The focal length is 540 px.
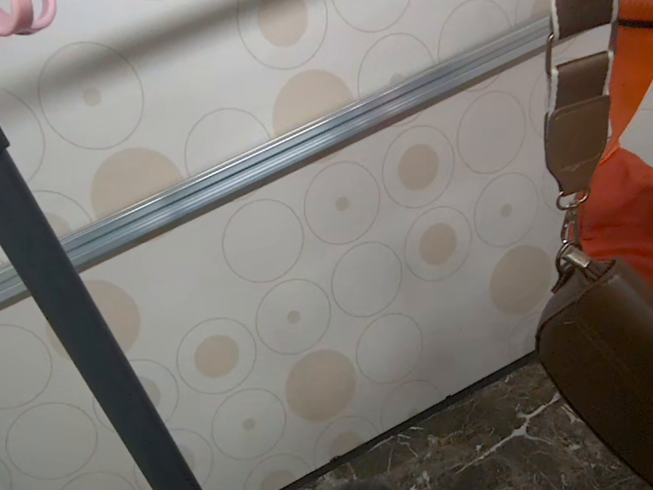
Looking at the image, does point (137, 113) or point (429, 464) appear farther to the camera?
point (429, 464)

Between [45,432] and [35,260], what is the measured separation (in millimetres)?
525

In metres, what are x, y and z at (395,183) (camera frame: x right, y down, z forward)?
(0.089, -0.076, 0.704)

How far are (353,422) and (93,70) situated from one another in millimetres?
560

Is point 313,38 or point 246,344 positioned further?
point 246,344

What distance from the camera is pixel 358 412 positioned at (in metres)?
0.80

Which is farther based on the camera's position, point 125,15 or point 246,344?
point 246,344

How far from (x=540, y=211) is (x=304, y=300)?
1.210 ft

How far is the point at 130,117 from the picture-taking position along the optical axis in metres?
0.58

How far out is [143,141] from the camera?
594 mm

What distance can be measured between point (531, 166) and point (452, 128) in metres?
0.14

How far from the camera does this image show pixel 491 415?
0.74 m

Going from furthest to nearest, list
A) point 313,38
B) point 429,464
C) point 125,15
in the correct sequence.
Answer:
point 429,464, point 313,38, point 125,15

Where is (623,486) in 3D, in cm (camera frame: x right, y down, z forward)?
(32.5, 24.7, 59.7)

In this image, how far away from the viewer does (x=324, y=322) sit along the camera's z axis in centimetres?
73.7

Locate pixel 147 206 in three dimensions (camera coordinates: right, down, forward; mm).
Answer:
(-196, -40, 584)

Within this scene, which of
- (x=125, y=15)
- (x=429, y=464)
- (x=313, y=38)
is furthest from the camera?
(x=429, y=464)

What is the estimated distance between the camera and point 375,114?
2.055 ft

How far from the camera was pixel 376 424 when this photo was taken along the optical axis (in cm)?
81.3

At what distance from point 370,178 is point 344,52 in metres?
0.15

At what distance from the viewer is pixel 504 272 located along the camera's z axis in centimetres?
80.1

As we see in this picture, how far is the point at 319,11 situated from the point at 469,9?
0.19 m

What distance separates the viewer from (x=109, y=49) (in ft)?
1.82
